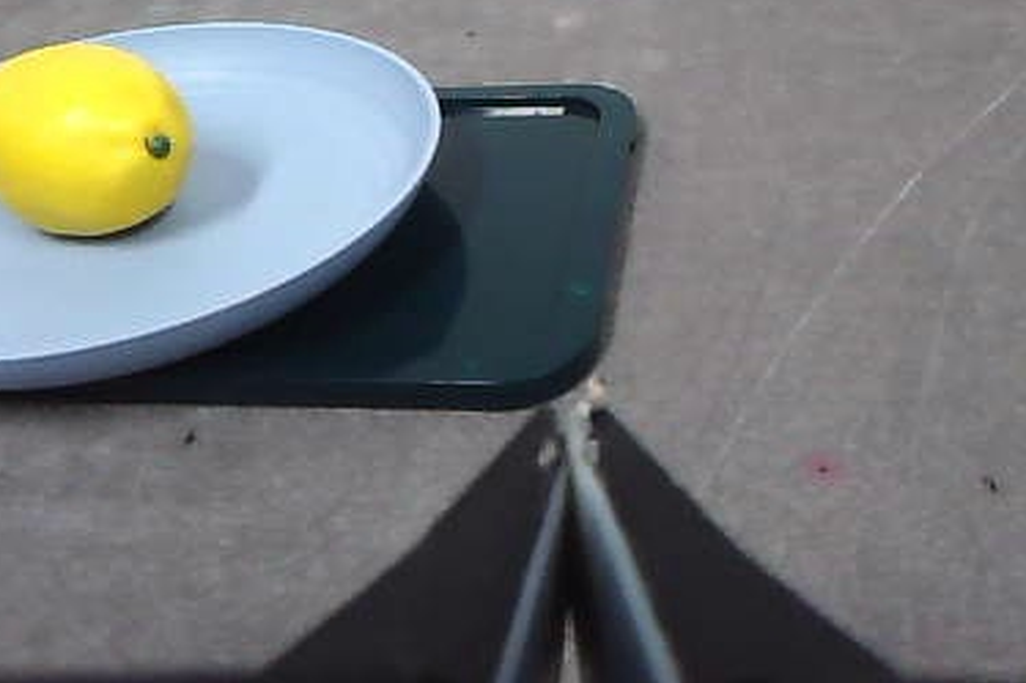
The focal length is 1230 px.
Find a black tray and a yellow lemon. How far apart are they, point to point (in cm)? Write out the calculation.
Black tray: pixel (478, 311), depth ≈ 34.1 cm
Yellow lemon: pixel (75, 135), depth ≈ 34.9 cm
Gap in the image plane ≈ 12.4 cm
Depth gap = 34.9 − 34.1 = 0.8 cm
Distance = √(gap in the image plane² + depth gap²) = √(12.4² + 0.8²) = 12.4 cm
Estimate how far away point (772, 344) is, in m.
0.328
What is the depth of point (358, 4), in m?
0.542
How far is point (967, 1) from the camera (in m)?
0.494
